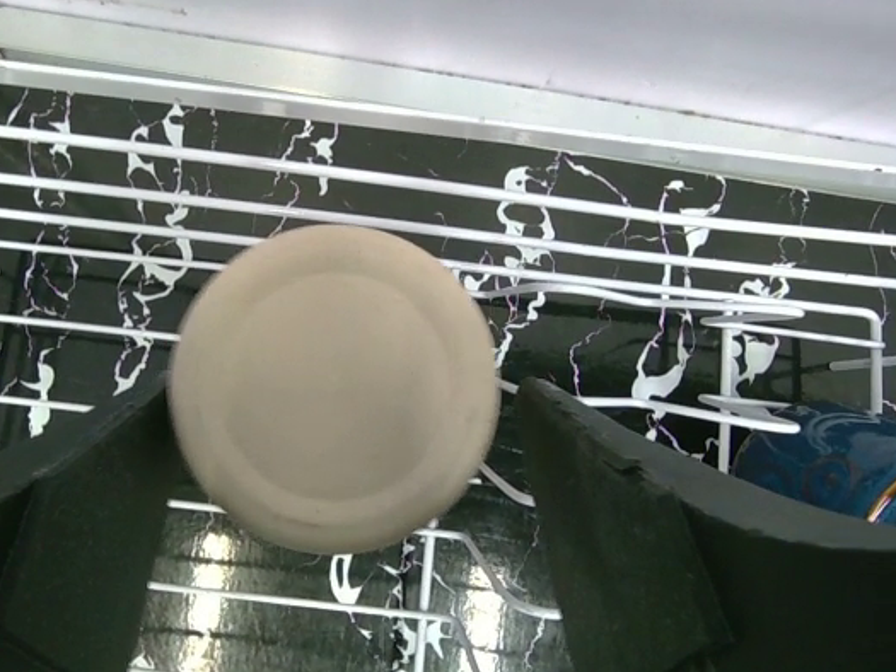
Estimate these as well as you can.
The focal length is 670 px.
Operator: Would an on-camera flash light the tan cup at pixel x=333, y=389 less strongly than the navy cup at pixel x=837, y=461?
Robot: No.
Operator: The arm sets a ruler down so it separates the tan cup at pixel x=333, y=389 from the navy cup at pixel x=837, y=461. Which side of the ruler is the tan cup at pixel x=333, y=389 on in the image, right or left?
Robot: Left.
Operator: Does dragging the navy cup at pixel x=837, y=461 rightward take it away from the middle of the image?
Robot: Yes.
